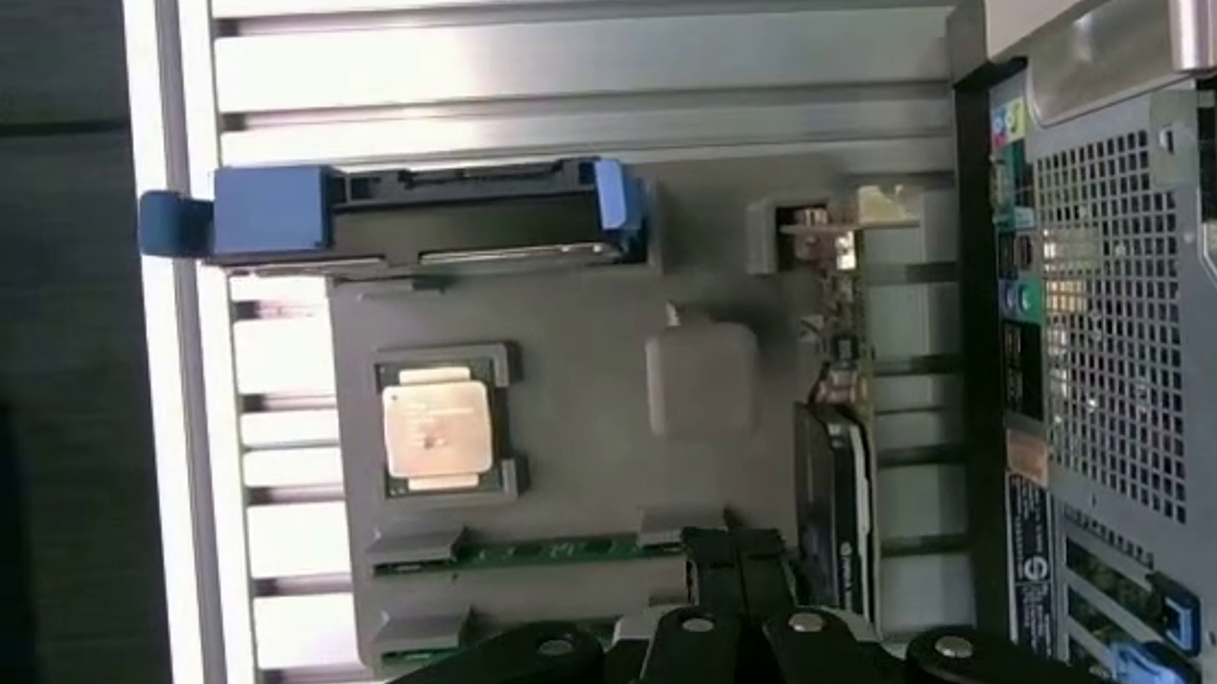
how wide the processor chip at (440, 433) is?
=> 4.3 cm
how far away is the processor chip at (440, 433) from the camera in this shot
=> 34.8 cm
